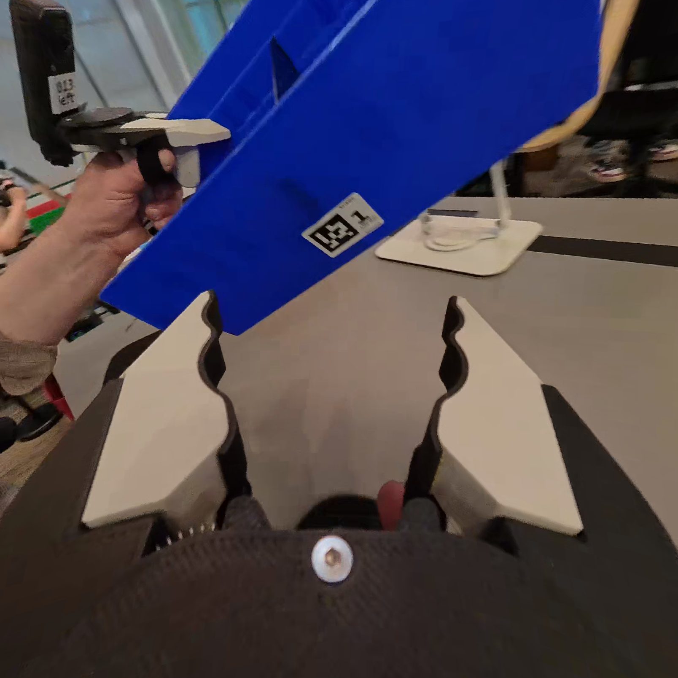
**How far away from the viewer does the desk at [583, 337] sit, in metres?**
Looks like 0.353 m.

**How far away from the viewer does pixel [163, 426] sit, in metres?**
Looks like 0.074 m.

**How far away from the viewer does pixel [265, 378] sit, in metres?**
Looks like 0.433 m.

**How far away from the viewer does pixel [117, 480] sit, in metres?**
Looks like 0.064 m.

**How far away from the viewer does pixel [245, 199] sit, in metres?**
Looks like 0.164 m.

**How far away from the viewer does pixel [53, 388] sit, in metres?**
Looks like 1.375 m.

